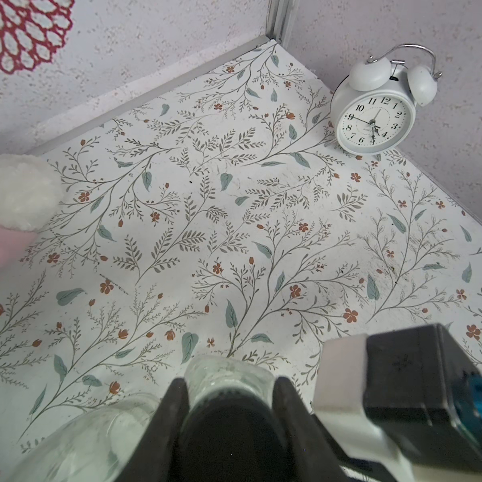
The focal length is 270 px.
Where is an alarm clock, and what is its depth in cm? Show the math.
Position in the image: (380, 94)
Opposite edges: (350, 73), (414, 119)
Apparent size = √((414 − 350)² + (119 − 73)²) = 79 px
Real size ≈ 10.7 cm
Distance from the camera = focal length × real size / apparent size = 270 × 10.7 / 79 = 36.6 cm
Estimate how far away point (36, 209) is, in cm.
28.7
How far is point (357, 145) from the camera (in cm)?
41.6
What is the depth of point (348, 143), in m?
0.41
